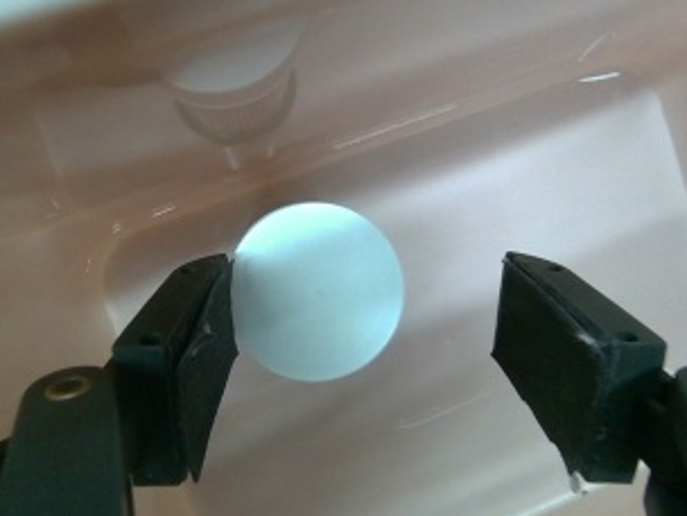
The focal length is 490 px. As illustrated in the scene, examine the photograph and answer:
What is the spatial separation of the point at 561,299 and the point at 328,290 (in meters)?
0.05

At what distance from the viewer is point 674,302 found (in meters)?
0.19

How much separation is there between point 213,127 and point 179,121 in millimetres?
11

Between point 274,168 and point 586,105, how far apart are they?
4.35 inches

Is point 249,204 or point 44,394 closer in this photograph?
point 44,394

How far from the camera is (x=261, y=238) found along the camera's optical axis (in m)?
0.11

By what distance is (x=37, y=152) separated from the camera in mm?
145

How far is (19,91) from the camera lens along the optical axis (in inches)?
5.61

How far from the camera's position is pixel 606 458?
0.247 ft

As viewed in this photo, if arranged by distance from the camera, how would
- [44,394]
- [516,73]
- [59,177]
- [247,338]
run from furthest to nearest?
[516,73]
[59,177]
[247,338]
[44,394]

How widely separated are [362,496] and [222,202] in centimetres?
11.2

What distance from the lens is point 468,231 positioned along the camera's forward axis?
0.17 metres

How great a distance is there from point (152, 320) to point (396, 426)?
119 mm

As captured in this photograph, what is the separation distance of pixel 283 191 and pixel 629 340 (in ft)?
0.36

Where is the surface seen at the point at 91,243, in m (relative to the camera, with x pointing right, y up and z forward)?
(-0.079, 0.005, 0.149)

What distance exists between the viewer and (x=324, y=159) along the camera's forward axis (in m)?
0.16

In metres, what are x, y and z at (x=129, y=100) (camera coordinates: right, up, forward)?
(-0.066, 0.049, 0.148)

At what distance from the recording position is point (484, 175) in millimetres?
170

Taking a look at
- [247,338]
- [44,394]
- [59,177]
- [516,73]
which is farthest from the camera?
[516,73]

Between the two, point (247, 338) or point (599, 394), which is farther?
point (247, 338)

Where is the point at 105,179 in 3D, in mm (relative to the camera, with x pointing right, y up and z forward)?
(-74, 24, 149)

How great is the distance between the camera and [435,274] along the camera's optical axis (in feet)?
0.56

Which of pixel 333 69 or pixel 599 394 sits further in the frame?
pixel 333 69
